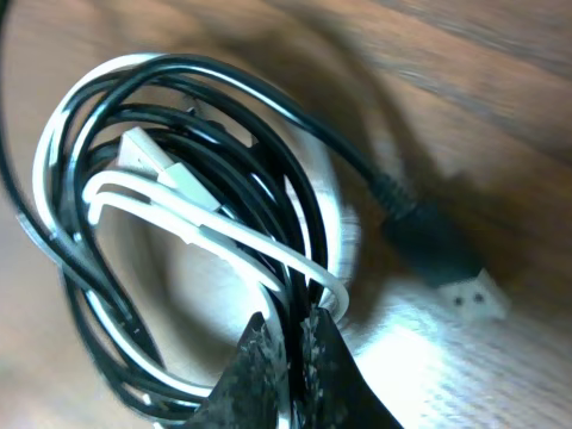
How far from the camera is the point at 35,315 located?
0.671ft

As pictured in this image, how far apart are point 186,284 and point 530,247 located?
4.37 inches

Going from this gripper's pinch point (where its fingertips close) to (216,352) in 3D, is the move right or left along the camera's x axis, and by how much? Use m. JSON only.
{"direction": "left", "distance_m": 0.025}

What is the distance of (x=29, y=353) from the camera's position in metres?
0.216

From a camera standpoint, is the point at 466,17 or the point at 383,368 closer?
the point at 466,17

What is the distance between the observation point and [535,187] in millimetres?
88

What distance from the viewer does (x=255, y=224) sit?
0.095m

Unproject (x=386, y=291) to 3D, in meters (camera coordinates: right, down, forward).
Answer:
(0.028, 0.022, 0.109)

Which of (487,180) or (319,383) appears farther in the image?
(487,180)

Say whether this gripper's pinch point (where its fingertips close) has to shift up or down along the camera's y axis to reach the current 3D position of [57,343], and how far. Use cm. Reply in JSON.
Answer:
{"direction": "down", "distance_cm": 3.3}

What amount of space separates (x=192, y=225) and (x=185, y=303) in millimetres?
66

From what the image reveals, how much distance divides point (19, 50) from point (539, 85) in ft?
0.653

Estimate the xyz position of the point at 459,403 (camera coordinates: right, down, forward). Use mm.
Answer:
(47, 51, 105)

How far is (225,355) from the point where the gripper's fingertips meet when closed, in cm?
5.6

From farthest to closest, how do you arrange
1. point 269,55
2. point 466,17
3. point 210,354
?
point 210,354, point 269,55, point 466,17

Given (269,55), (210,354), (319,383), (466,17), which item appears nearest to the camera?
(319,383)

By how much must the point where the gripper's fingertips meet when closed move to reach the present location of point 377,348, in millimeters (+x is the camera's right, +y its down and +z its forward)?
(28, 5, 18)

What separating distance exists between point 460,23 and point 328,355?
79 mm

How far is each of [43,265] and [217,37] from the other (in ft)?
0.483

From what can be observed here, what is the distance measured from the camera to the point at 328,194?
0.112 m

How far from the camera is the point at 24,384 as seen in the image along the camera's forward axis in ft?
0.737

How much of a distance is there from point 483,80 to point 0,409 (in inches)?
12.63

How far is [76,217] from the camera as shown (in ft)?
0.371

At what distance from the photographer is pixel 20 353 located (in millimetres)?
220

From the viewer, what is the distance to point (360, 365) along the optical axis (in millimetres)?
117

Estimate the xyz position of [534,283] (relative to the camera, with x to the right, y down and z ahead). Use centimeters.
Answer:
(5.9, 1.6, 9.1)
